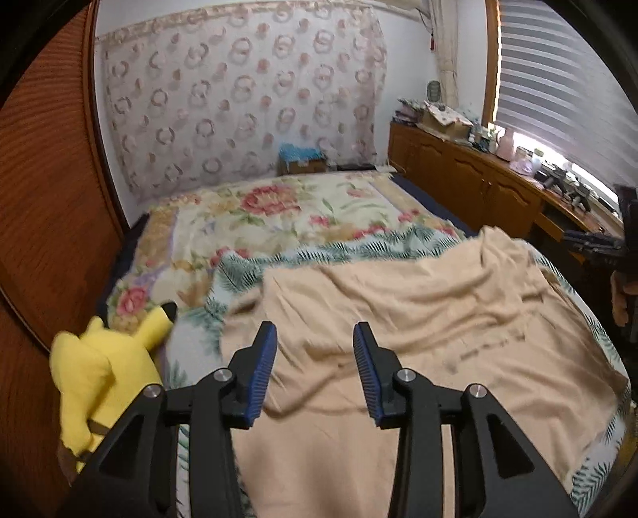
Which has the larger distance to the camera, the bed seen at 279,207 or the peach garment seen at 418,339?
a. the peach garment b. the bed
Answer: b
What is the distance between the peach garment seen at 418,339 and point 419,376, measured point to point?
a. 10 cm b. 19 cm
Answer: b
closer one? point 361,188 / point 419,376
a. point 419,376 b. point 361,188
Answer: a
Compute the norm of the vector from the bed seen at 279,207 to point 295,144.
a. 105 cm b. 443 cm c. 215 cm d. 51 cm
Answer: a
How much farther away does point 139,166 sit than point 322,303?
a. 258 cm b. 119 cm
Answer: b
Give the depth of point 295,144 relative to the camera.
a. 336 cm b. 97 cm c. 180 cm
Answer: c
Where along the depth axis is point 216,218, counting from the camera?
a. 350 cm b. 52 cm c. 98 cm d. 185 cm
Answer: c
